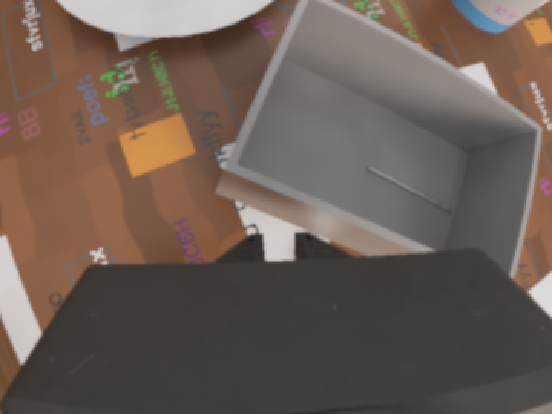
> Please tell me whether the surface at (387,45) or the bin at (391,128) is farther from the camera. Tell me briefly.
I'd go with the bin at (391,128).
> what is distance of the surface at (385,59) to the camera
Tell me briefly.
Around 0.177 meters.
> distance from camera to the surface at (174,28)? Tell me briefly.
Close to 0.192 meters.
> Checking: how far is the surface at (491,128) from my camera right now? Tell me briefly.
About 0.193 meters from the camera.
